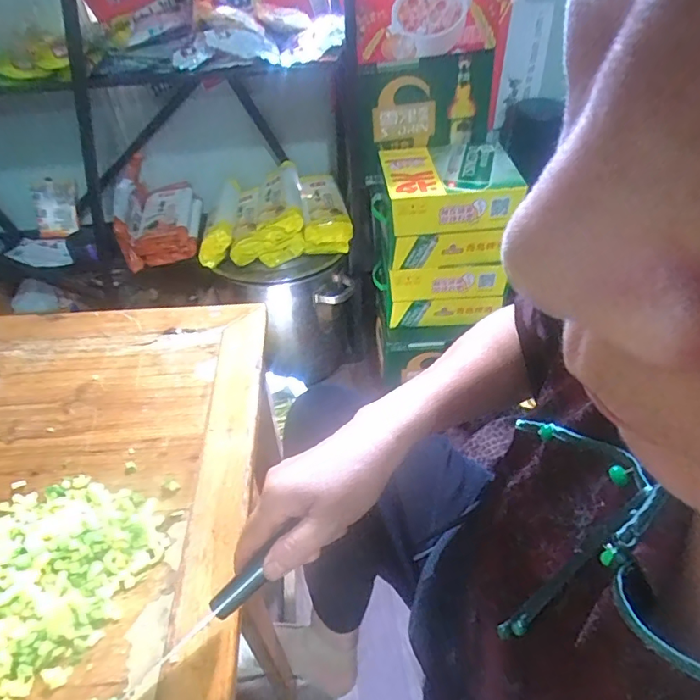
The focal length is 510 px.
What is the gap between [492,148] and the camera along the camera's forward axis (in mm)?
1126

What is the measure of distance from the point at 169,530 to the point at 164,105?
3.290ft

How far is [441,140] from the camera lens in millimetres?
1175

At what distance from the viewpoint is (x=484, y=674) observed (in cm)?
32.2

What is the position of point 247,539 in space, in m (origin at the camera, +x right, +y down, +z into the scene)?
(-0.071, 0.132, 0.351)

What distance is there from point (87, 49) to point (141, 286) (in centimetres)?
61.5

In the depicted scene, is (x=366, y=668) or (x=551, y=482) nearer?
(x=551, y=482)

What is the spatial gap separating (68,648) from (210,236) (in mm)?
919

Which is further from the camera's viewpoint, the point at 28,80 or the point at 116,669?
the point at 28,80

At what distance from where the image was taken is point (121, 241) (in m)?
1.158

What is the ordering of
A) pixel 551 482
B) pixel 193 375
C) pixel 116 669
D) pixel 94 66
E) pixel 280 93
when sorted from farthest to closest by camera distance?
pixel 280 93
pixel 94 66
pixel 193 375
pixel 116 669
pixel 551 482

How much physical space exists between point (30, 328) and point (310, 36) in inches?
32.17

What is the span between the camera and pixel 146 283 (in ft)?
4.627

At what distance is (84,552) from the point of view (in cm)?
42.5

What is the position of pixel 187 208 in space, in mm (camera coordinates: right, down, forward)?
(-428, -372, 1332)

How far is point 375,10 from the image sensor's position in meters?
0.968

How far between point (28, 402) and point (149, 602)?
296mm

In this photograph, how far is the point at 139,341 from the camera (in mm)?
643

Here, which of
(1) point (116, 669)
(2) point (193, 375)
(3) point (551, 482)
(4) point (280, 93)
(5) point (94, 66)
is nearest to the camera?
(3) point (551, 482)

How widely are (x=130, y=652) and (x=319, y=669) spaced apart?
19.75 inches

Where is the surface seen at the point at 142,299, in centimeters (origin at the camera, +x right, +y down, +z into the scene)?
(-59.8, -14.6, 145.9)

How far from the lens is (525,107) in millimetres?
1387

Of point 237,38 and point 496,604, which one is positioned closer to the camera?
point 496,604
